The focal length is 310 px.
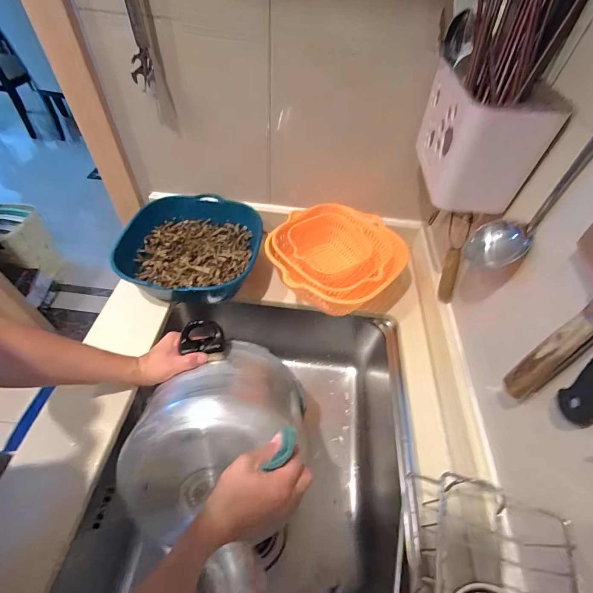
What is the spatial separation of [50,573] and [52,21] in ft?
2.279

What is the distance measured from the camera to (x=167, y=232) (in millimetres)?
612

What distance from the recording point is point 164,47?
48.6 centimetres

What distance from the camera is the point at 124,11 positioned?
0.419m

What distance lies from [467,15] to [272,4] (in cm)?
25.1

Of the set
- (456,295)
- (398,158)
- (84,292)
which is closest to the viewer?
(456,295)

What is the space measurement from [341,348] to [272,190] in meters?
0.438

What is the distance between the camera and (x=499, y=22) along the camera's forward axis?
34.4 cm

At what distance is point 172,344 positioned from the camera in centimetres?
45.8

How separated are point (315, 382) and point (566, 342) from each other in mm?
499

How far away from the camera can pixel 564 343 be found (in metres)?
0.265

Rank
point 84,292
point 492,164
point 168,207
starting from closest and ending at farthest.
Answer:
point 492,164
point 168,207
point 84,292

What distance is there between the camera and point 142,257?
57.4 centimetres

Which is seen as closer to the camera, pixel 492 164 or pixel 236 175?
pixel 492 164

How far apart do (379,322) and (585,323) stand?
355 mm

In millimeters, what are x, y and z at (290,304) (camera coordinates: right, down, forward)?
(-11, 16, 593)

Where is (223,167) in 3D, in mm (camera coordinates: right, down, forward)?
(-167, -296, 717)

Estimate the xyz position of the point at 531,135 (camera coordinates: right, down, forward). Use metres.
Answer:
(0.245, -0.168, 0.325)

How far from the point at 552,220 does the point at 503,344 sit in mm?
161

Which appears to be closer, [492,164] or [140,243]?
[492,164]

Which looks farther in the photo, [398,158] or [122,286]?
[398,158]

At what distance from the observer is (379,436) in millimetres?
603

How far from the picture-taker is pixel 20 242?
54.32 inches
